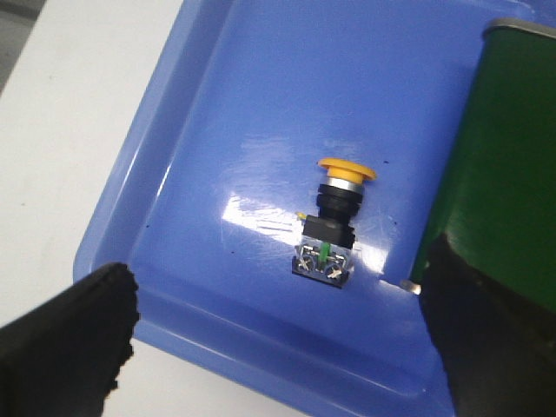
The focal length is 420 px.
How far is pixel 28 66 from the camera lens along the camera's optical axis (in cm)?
34.8

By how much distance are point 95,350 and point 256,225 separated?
21.3 cm

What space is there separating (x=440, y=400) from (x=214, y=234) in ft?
0.59

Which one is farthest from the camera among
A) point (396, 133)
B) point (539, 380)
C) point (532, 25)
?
point (396, 133)

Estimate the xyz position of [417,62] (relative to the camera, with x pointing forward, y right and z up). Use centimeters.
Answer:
(31.0, 10.0, 9.1)

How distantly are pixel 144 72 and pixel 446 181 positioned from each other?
237 millimetres

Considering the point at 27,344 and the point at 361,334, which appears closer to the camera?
the point at 27,344

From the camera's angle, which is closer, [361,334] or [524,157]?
[524,157]

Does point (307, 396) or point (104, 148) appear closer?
point (307, 396)

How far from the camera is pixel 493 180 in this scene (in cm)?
22.8

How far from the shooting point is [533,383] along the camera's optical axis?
7.2cm

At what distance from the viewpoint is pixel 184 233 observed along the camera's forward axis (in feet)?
1.01

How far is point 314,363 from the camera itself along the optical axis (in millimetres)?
280

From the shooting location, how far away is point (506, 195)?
225 millimetres

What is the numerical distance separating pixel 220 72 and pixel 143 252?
0.15 m

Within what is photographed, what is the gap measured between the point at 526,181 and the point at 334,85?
146mm

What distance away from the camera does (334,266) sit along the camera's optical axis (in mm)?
265

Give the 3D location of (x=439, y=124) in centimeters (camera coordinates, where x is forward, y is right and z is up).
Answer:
(30.0, 11.2, 4.5)

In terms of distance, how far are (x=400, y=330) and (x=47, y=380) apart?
24.3cm

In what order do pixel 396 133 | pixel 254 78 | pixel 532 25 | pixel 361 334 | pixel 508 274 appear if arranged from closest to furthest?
pixel 508 274, pixel 532 25, pixel 361 334, pixel 396 133, pixel 254 78

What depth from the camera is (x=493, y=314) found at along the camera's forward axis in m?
0.09

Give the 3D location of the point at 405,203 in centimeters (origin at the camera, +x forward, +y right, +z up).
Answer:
(29.4, 8.7, -1.0)

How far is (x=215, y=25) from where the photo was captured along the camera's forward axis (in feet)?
1.07
